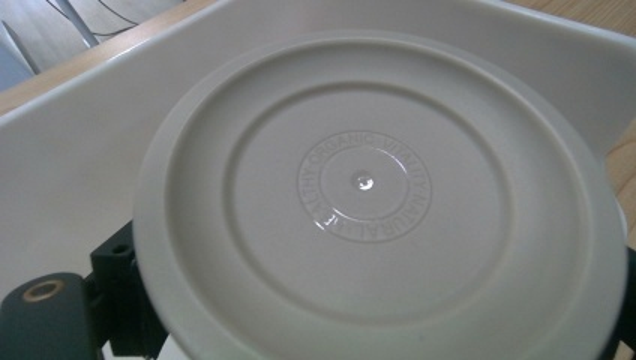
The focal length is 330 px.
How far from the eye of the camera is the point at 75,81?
0.327 feet

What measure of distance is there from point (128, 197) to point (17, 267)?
0.134 feet

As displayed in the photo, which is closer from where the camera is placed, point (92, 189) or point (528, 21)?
point (528, 21)

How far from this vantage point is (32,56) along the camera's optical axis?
1.507 m

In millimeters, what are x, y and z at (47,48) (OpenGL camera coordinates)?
(-1282, 623, -1529)

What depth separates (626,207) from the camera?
15.2cm

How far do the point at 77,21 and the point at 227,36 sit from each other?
169.9 centimetres

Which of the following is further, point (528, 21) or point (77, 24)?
point (77, 24)

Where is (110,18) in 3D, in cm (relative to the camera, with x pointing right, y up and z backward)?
(-105.0, 81.6, -162.9)

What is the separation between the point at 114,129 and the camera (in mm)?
112

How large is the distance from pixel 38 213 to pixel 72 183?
1.4 cm

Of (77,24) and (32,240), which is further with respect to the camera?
(77,24)

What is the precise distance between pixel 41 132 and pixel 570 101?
15.2 centimetres

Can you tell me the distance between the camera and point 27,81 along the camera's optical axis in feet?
0.925

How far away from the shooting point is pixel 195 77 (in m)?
0.122

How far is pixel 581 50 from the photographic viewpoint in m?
0.085

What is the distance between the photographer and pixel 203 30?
0.116 meters

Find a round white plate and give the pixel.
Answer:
(360, 197)
